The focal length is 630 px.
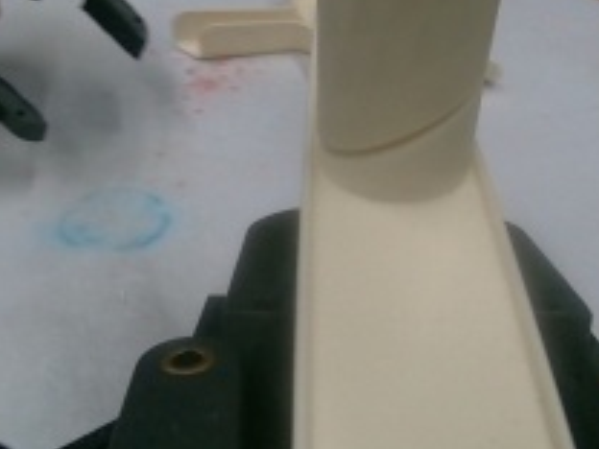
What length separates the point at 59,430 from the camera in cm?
19.9

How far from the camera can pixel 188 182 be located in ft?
0.997

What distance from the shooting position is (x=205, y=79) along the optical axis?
1.264ft

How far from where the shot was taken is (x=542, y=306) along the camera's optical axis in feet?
0.272

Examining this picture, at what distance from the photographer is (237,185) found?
30.1cm

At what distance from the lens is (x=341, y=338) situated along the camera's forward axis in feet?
0.259

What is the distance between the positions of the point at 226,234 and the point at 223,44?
174 millimetres

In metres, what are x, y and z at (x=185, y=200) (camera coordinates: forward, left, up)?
(0.293, 0.052, 0.011)

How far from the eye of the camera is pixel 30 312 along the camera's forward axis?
0.784ft

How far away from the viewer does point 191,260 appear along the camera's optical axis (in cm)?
26.1

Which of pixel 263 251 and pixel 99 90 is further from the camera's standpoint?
pixel 99 90

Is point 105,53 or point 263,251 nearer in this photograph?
point 263,251

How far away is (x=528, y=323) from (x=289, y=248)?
1.46 inches

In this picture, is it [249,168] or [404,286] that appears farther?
[249,168]

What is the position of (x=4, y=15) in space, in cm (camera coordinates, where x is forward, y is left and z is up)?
(45.7, 20.9, 14.8)

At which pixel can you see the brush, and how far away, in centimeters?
[427,430], 6.9 centimeters

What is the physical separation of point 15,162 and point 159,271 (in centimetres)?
11.6

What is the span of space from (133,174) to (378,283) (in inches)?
9.66
